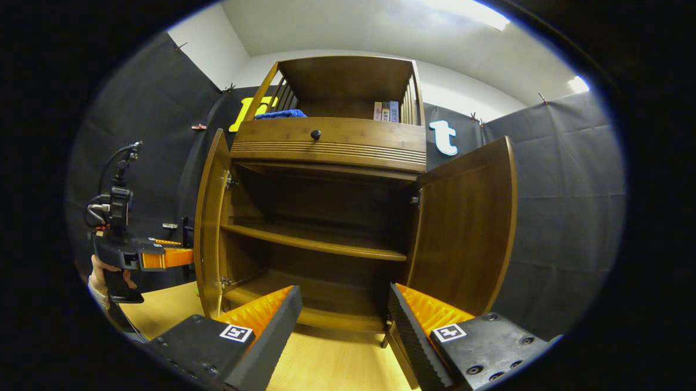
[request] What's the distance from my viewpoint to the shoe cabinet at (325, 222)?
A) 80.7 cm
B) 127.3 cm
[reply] A
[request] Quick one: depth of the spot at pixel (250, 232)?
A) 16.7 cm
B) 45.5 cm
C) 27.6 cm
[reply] B
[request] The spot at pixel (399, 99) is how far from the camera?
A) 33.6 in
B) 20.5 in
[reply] A
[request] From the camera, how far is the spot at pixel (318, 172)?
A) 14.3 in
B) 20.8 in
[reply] B
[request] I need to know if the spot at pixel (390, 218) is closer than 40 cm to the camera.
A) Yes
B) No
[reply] B
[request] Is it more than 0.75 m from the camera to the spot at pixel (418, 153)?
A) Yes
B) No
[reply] B
